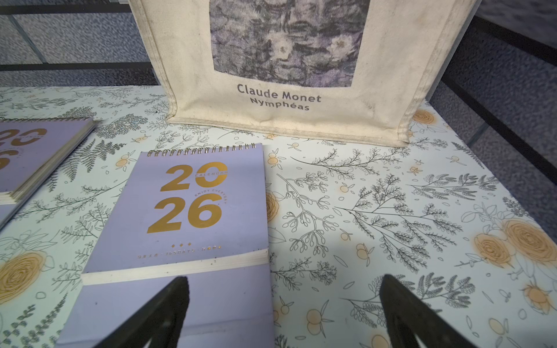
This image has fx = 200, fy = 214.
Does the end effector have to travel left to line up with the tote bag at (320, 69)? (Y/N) N
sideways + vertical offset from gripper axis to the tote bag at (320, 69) right by 4.2 centimeters / up by 9.0 centimeters
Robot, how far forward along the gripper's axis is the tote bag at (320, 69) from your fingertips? around 18.4 centimeters
